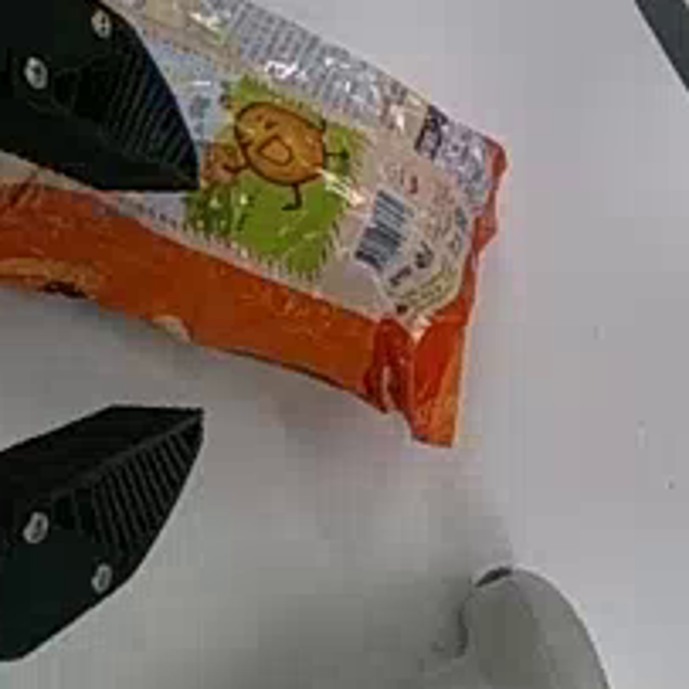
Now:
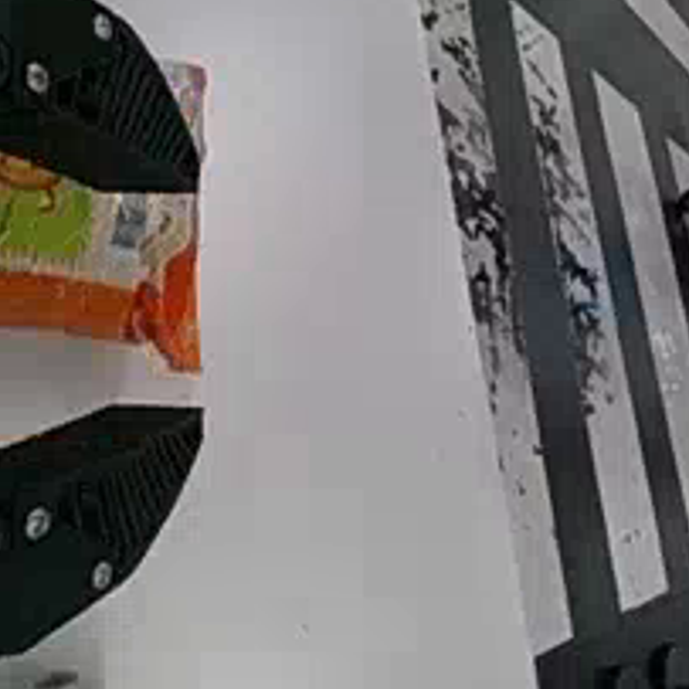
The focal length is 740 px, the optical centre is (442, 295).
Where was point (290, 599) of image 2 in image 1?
[666, 482]
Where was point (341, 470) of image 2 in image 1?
[667, 349]
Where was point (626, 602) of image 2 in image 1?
out of view
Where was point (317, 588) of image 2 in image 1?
[688, 468]
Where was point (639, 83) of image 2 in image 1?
out of view
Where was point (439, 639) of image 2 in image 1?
out of view
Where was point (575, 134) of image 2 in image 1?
out of view
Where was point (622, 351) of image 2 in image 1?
out of view
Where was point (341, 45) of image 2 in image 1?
out of view
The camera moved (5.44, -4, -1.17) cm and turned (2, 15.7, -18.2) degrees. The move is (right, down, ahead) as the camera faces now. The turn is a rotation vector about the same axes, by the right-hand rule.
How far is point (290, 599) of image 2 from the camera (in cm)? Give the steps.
Match in image 1: (666, 482)
Lens distortion: small
Without the rotation = (666, 482) rotated by (-2, -15.7, 18.2) degrees = (390, 531)
Shift in x = 390 − 290 = 100 px
Pixels from centre = 390 − 442 = -52 px
Depth = (focal length × move right − pixels from centre × move ahead) / shift = (740 × 5.44 − (-52) × (-1.17)) / 100 = (4025.6 − 60.84) / 100 = 3964.76 / 100 = 39.6 cm
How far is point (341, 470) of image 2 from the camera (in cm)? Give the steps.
Match in image 1: (667, 349)
Lens distortion: small
Without the rotation = (667, 349) rotated by (-2, -15.7, 18.2) degrees = (431, 406)
Shift in x = 431 − 341 = 90 px
Pixels from centre = 431 − 442 = -11 px
Depth = (focal length × move right − pixels from centre × move ahead) / shift = (740 × 5.44 − (-11) × (-1.17)) / 90 = (4025.6 − 12.87) / 90 = 4012.73 / 90 = 44.6 cm
